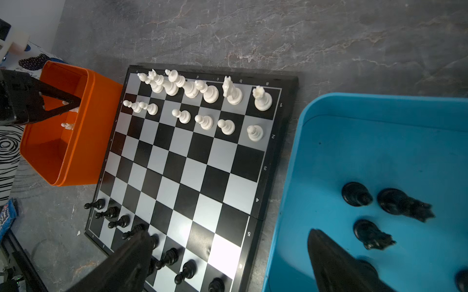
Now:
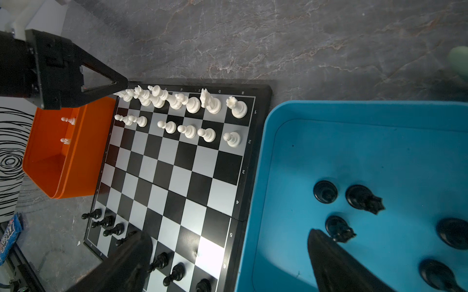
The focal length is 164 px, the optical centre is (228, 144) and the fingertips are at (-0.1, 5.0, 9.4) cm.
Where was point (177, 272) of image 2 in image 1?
[188, 270]
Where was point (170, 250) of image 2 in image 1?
[180, 246]
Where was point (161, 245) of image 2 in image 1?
[170, 240]
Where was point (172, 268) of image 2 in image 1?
[183, 264]
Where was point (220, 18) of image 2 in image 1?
[242, 3]
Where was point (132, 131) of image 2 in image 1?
[141, 119]
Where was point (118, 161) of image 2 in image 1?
[124, 150]
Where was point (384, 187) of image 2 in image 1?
[421, 192]
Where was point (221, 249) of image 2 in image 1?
[238, 248]
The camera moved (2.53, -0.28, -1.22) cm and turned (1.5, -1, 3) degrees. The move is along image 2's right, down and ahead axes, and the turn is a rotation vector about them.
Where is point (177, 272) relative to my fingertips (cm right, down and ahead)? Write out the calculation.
In image 1: (188, 270)
Lens distortion: small
Corrected for the turn = (188, 270) rotated by (-1.5, 1, -3) degrees = (197, 278)
Disparity in x = 197 − 177 = 20 px
Pixels from centre = 197 − 228 = -31 px
Depth = (focal length × move right − pixels from centre × move ahead) / disparity = (164 × 2.53 − (-31) × (-1.22)) / 20 = (414.92 − 37.82) / 20 = 377.1 / 20 = 18.9 cm
Right of the camera ≈ -6.0 cm
Down from the camera ≈ 13.9 cm
From the fingertips = (right, down, depth) − fingertips = (-6.0, 13.9, 18.9) − (-0.1, 5.0, 9.4) = (-5.9, 8.9, 9.5) cm
Would closing now pinch that exact spot? no
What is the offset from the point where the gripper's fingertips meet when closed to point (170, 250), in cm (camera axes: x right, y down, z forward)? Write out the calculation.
In image 1: (180, 246)
Lens distortion: small
Corrected for the turn = (180, 246) rotated by (-1.5, 1, -3) degrees = (188, 254)
Disparity in x = 188 − 170 = 18 px
Pixels from centre = 188 − 228 = -40 px
Depth = (focal length × move right − pixels from centre × move ahead) / disparity = (164 × 2.53 − (-40) × (-1.22)) / 18 = (414.92 − 48.8) / 18 = 366.12 / 18 = 20.3 cm
Right of the camera ≈ -7.2 cm
Down from the camera ≈ 12.3 cm
From the fingertips = (right, down, depth) − fingertips = (-7.2, 12.3, 20.3) − (-0.1, 5.0, 9.4) = (-7.1, 7.3, 10.9) cm
Would closing now pinch that exact spot? no
